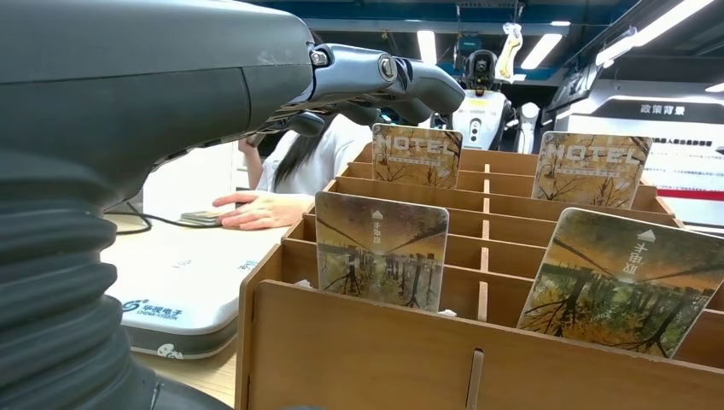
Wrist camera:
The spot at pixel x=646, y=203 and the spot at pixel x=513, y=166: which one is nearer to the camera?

Between the spot at pixel x=646, y=203 and the spot at pixel x=513, y=166, the one closer to the camera is the spot at pixel x=646, y=203.

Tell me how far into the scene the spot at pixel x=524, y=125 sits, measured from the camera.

Looking through the camera, the spot at pixel x=524, y=125 is about 201.5 cm away.

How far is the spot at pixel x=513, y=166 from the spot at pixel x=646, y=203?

The spot at pixel x=513, y=166 and the spot at pixel x=646, y=203 are 8.2 cm apart.

